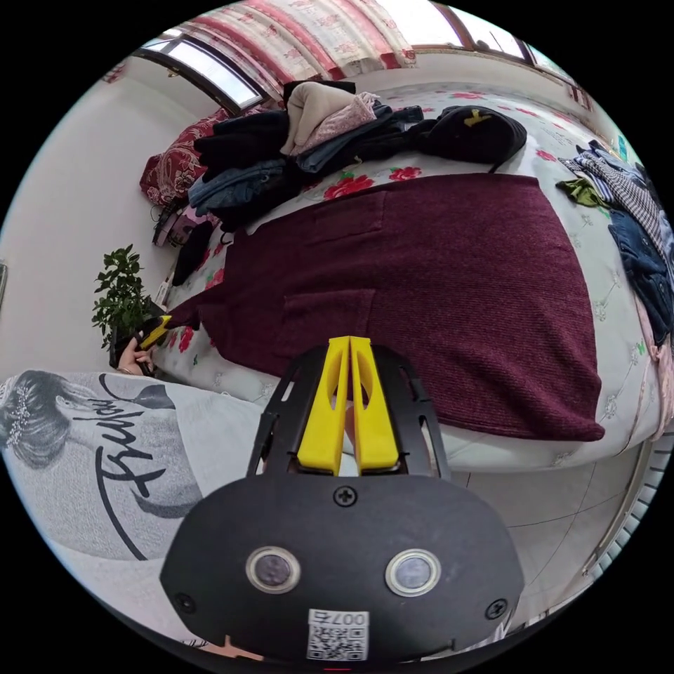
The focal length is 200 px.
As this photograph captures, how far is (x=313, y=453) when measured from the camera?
6.1cm

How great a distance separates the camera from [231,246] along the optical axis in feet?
1.930

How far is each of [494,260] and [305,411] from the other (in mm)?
316

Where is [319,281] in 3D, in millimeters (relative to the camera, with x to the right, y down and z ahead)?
(-27, -109, 350)

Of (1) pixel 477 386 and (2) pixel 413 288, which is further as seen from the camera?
(2) pixel 413 288

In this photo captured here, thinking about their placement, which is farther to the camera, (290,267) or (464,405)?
(290,267)

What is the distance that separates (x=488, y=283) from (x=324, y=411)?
0.279 meters

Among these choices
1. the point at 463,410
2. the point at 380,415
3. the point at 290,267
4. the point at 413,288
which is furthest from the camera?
the point at 290,267

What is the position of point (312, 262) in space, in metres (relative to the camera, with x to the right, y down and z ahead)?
(-0.042, -0.157, 0.373)

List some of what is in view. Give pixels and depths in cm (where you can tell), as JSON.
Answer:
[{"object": "potted plant", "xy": [121, 298]}, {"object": "black bag", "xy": [474, 133]}, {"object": "burgundy skirt", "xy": [435, 295], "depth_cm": 24.9}, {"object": "flowered bed sheet", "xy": [604, 309]}]

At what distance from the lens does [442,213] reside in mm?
270

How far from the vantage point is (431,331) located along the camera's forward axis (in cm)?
24.0

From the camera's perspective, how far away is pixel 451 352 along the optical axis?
219mm

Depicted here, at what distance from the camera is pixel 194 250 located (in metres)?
0.756

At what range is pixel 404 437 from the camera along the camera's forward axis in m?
0.063

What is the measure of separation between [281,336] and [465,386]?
30.0 cm

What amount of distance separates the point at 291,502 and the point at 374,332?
25.2 cm

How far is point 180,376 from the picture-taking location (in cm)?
56.1
